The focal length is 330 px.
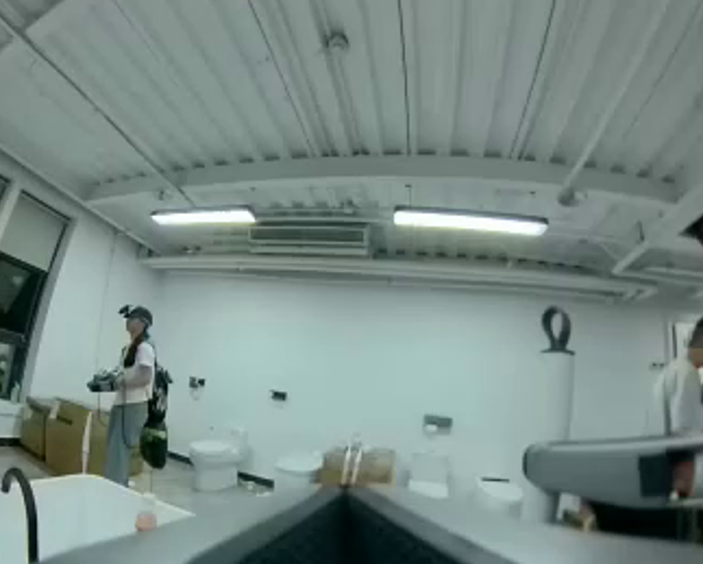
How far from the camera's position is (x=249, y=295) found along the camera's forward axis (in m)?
3.794

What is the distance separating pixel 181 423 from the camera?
3.322 m

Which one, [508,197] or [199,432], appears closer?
[508,197]

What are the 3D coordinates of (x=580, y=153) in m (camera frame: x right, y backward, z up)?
(1.541, -1.952, 0.899)

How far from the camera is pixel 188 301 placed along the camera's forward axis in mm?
3887

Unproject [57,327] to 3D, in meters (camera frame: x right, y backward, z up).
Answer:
(-3.023, -2.650, -0.396)

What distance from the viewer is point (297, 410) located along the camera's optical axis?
10.597 ft

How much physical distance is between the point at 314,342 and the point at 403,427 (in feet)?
4.226

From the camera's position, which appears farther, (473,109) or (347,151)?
(347,151)

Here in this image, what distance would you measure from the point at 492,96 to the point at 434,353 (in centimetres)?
236.2

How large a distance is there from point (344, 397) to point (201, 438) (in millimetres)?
1740

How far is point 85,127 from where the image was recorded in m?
2.060

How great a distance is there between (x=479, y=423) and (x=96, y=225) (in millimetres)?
4642

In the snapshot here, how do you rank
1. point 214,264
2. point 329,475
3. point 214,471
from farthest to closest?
point 214,264 → point 214,471 → point 329,475

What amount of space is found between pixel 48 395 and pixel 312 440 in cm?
281.8

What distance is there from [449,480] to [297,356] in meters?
2.021

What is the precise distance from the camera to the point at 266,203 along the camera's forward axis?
3048 mm

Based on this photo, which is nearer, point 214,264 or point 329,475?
point 329,475

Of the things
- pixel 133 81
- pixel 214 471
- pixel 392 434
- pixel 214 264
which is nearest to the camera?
pixel 133 81

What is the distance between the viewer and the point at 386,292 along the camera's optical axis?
3.553 m

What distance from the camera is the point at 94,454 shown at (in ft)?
6.583

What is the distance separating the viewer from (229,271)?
3.957 m

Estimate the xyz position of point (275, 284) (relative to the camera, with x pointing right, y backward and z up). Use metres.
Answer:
(-0.893, -3.796, -0.018)
